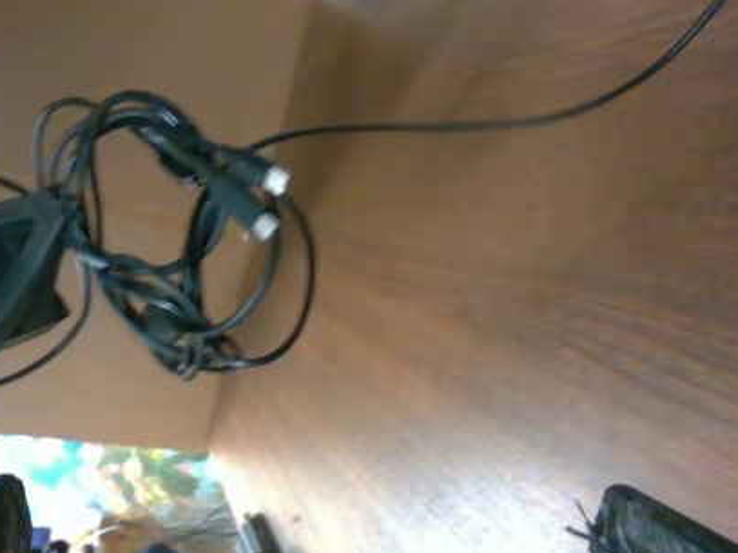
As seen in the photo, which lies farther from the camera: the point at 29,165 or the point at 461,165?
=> The point at 29,165
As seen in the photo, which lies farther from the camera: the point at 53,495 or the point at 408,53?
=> The point at 53,495
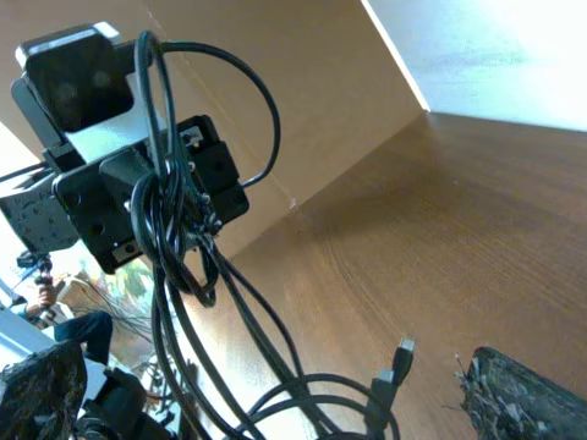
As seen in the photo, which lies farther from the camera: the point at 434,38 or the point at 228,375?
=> The point at 434,38
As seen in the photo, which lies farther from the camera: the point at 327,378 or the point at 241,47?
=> The point at 241,47
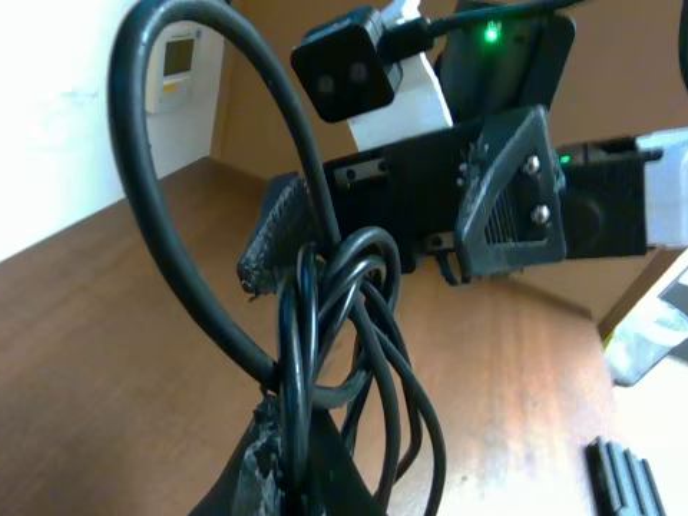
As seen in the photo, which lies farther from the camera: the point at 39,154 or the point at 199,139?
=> The point at 199,139
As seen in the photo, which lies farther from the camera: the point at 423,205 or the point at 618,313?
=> The point at 618,313
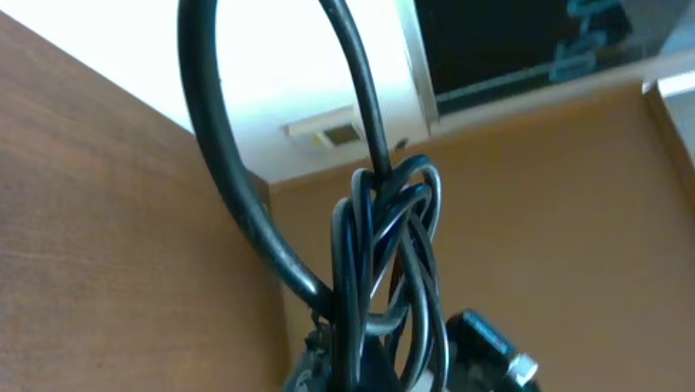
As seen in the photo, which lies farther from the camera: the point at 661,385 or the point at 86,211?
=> The point at 661,385
